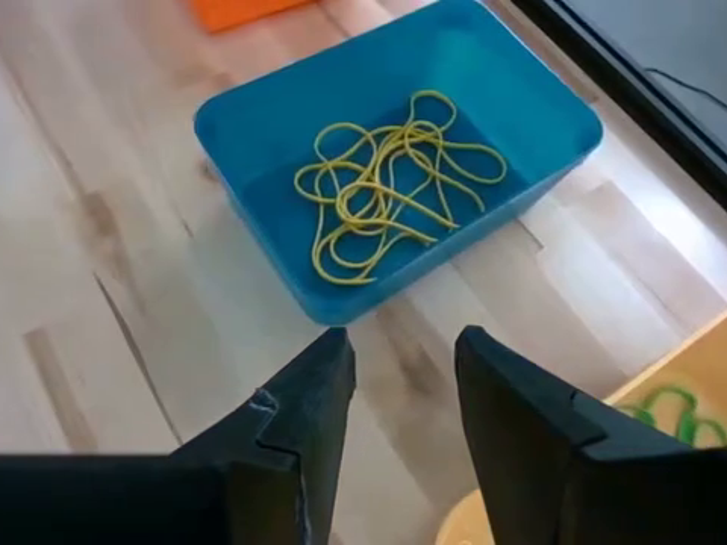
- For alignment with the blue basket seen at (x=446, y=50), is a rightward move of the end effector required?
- Yes
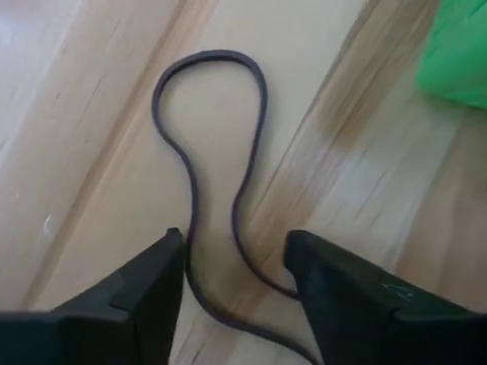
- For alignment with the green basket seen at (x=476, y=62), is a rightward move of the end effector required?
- Yes
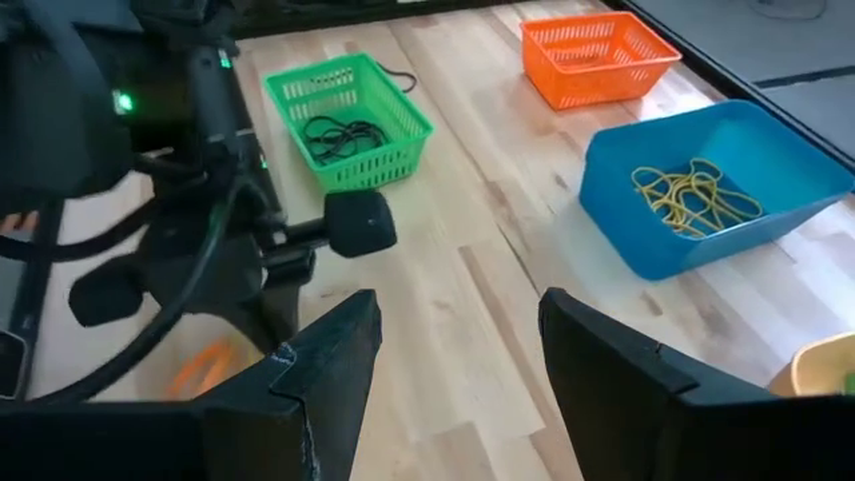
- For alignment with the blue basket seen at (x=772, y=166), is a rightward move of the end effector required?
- Yes
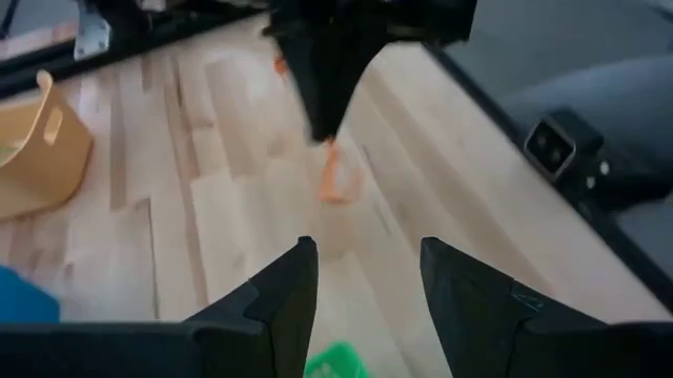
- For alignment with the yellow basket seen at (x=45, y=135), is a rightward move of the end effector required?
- No
